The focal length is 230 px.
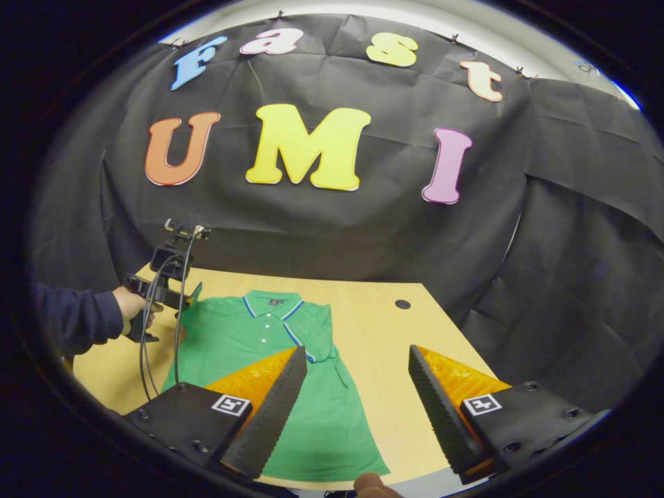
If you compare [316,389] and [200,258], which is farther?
[200,258]

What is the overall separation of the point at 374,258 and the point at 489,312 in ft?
2.088

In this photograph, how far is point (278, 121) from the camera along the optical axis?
0.577 metres

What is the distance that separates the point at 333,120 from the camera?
0.587m

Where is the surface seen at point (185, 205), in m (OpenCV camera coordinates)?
(-0.512, -0.171, 0.634)

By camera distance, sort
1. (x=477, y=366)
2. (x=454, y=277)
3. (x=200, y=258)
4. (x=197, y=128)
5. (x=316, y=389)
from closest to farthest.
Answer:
(x=316, y=389) → (x=477, y=366) → (x=197, y=128) → (x=200, y=258) → (x=454, y=277)

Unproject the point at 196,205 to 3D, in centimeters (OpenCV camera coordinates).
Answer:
(-46.8, -17.1, 64.1)

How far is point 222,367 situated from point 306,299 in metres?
0.362

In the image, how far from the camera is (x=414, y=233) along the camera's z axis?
73.8 cm

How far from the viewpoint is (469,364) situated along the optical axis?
1.321ft

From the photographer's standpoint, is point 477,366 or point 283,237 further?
point 283,237

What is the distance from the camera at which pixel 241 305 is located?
58.5cm

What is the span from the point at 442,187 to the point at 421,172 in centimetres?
9.7

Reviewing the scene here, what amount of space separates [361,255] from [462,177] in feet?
1.614

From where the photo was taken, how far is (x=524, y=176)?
25.03 inches

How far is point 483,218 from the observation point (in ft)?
2.348

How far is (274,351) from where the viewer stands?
1.444ft

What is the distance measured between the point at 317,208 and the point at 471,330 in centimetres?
96.6

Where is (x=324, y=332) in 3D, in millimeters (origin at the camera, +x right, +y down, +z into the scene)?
(-24, 235, 520)

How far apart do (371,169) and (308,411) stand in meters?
0.727

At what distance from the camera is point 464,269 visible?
31.64 inches

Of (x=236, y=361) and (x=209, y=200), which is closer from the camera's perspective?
(x=236, y=361)

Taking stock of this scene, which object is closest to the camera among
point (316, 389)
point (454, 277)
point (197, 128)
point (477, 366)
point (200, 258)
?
point (316, 389)
